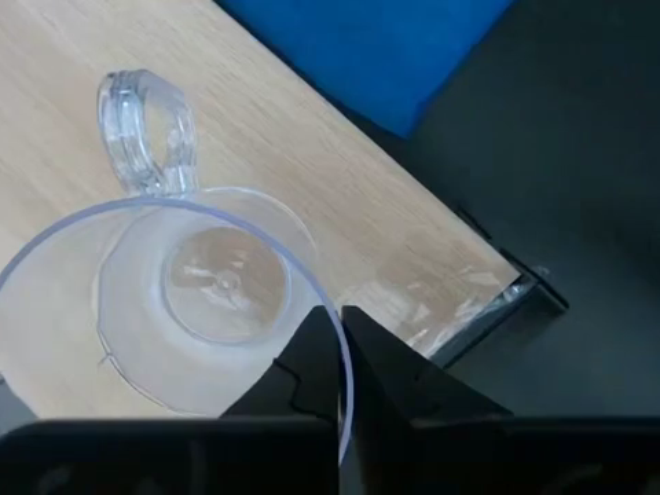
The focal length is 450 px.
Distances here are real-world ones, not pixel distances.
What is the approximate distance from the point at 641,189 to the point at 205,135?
25.6 cm

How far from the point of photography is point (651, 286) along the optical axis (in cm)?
28.4

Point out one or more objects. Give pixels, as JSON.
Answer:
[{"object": "small clear glass cup", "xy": [184, 281]}, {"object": "handle", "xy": [147, 127]}]

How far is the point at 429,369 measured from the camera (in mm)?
74

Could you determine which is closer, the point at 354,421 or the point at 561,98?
the point at 354,421

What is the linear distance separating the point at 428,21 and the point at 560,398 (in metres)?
0.255

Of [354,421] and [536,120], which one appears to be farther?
[536,120]

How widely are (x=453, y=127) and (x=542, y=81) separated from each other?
5.5 cm

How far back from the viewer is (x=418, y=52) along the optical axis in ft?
0.901

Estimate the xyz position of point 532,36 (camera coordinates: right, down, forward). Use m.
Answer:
(0.118, -0.123, 0.268)

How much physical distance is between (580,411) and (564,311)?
0.230 feet

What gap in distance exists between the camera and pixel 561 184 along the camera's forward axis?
281 millimetres

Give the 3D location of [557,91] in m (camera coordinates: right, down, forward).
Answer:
(0.133, -0.092, 0.272)

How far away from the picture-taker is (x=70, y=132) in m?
0.166

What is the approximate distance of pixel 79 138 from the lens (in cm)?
16.6

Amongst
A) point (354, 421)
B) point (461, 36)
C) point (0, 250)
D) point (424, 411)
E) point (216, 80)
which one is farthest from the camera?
point (461, 36)

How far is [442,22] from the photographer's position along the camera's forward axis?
0.888ft

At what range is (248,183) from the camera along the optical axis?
0.521ft
